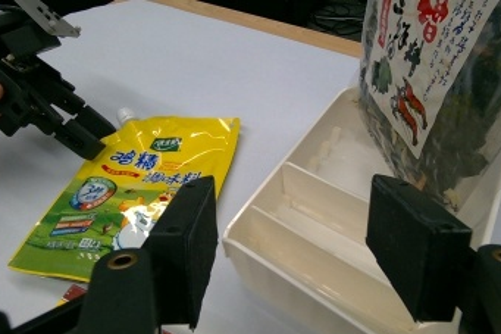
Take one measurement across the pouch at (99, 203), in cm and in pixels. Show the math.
Physical size ≈ 24.2 cm
Edges: (8, 262), (234, 117)
Size in the image = √((234 - 8)² + (262 - 117)²) = 269 px
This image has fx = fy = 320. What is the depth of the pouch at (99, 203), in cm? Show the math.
Distance = focal length · physical size / size in the image = 320 · 24.2 / 269 = 28.8 cm
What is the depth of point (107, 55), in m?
0.48
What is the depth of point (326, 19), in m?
1.94
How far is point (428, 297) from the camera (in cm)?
7.4
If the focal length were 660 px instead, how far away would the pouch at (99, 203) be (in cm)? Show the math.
Distance = focal length · physical size / size in the image = 660 · 24.2 / 269 = 59.4 cm
